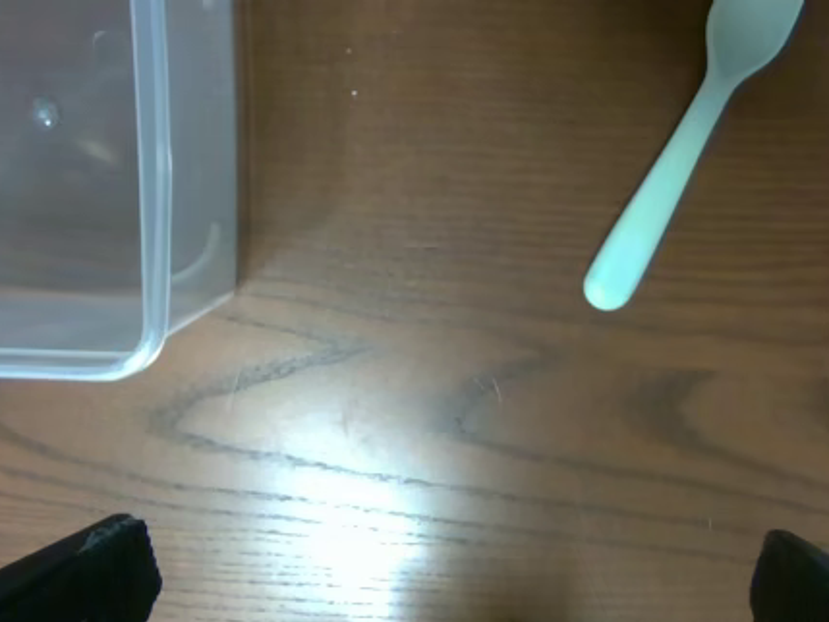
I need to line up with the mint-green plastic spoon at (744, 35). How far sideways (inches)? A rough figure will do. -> Right by 5 in.
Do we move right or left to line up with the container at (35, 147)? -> Left.
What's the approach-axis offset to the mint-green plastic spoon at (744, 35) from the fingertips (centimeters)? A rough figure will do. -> 21 cm.
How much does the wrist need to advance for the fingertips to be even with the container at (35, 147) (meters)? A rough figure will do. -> 0.22 m.
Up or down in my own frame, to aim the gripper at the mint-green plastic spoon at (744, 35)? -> Up.
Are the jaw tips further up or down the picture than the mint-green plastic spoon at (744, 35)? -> Down.
